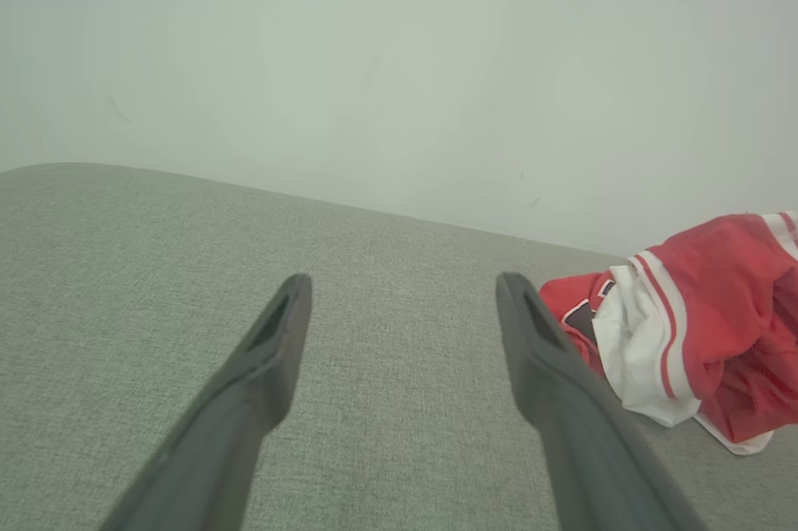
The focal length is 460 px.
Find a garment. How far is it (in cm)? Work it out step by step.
Pixel: (708, 325)
Opposite edges: (663, 242), (790, 423)
Size in the image = √((790 − 663)² + (423 − 242)²) = 221 px
Real size ≈ 13.0 cm
Distance from the camera = focal length × real size / size in the image = 460 × 13.0 / 221 = 27.1 cm
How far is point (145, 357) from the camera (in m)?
0.247
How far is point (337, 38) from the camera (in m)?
0.577
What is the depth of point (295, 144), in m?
0.633
